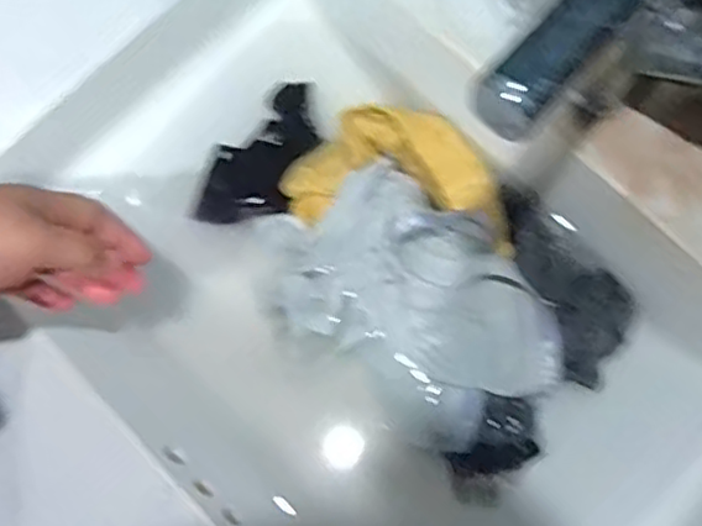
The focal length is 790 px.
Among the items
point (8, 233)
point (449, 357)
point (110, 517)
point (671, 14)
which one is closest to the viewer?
point (8, 233)

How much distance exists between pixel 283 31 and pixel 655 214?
326mm

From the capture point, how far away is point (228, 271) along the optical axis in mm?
612

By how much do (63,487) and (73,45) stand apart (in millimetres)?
307

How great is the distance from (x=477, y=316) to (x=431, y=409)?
0.076 meters

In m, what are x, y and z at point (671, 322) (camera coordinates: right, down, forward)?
(0.235, 0.044, 0.575)

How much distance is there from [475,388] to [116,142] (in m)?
0.333

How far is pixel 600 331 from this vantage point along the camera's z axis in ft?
1.930

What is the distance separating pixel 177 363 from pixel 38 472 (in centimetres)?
13.2

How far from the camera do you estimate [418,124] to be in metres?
0.611

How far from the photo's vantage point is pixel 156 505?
0.498 meters

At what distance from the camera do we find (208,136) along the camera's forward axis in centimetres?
66.2

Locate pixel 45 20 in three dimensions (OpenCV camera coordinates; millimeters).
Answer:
(-221, -175, 572)

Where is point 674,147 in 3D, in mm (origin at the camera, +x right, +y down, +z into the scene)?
(223, -80, 540)

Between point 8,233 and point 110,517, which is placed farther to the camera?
point 110,517

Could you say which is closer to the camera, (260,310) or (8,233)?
(8,233)

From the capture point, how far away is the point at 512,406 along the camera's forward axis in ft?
1.806

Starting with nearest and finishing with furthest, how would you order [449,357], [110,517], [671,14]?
[671,14], [110,517], [449,357]

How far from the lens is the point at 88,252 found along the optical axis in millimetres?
420

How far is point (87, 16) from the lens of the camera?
571mm

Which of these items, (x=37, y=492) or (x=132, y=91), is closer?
(x=37, y=492)

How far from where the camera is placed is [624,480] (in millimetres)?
559

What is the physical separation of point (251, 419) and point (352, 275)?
0.439 ft
